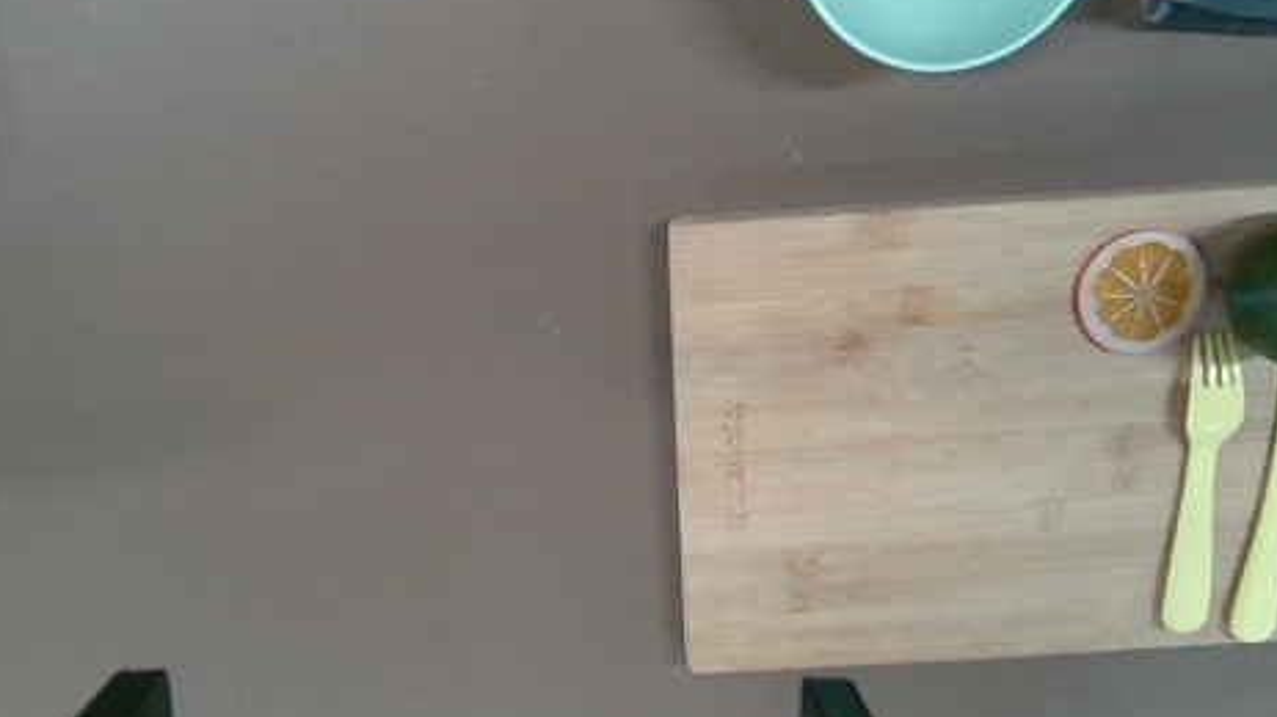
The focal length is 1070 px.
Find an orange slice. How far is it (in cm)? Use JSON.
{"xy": [1140, 285], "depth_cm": 47.6}
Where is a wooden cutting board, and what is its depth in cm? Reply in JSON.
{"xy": [925, 475], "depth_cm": 51.2}
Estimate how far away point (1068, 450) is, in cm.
50.7
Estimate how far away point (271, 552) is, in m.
0.547
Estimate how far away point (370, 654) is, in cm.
56.5
